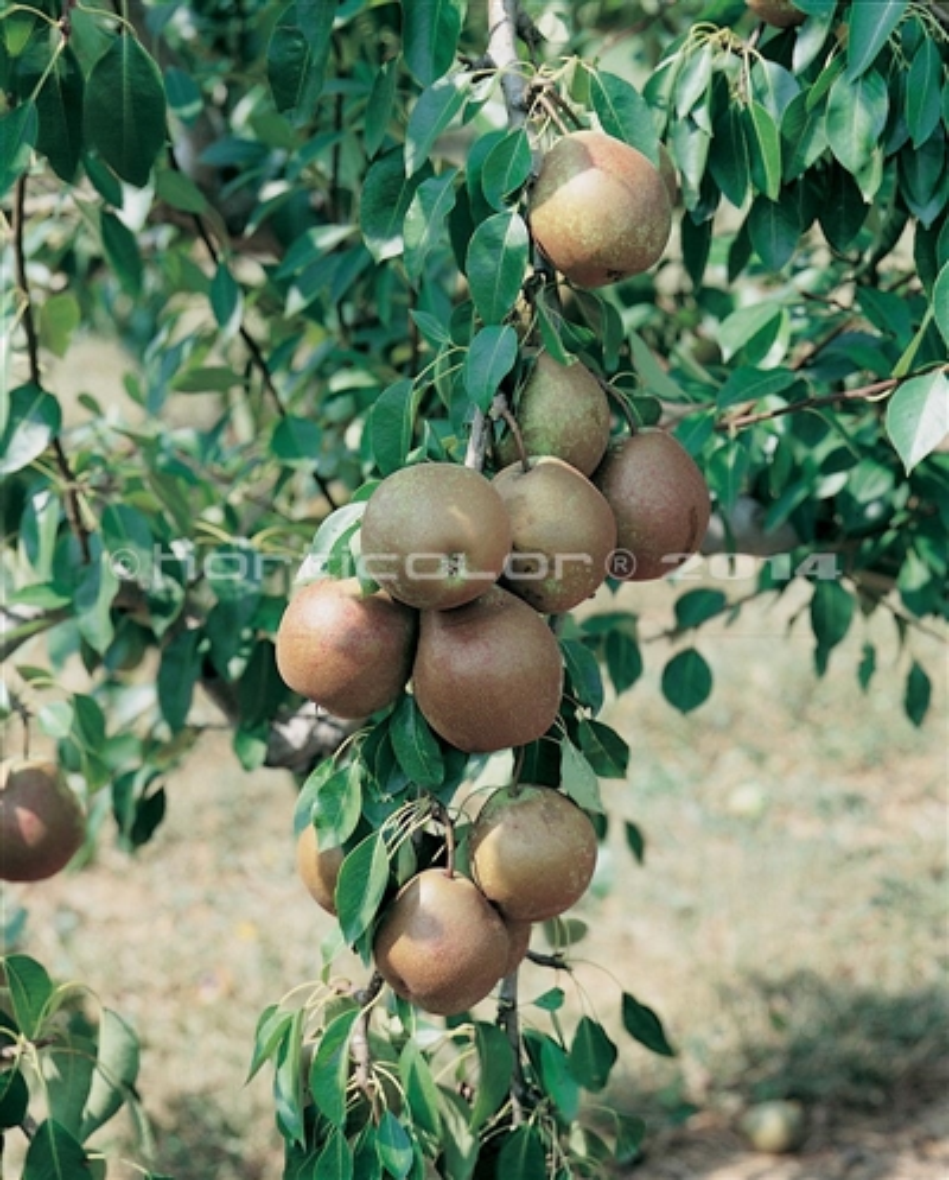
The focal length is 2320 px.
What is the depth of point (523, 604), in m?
1.041
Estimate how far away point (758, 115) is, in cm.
120.0
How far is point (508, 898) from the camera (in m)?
1.078
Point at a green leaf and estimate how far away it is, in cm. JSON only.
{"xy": [126, 110], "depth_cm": 119.0}
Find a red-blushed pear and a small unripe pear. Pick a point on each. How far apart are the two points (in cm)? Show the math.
Red-blushed pear: at (487, 673), depth ≈ 101.5 cm
Small unripe pear: at (599, 210), depth ≈ 104.9 cm
Gap across the image ≈ 21.4 cm
Depth gap = 104.9 − 101.5 = 3.4 cm
Distance = √(gap across the image² + depth gap²) = √(21.4² + 3.4²) = 21.7 cm
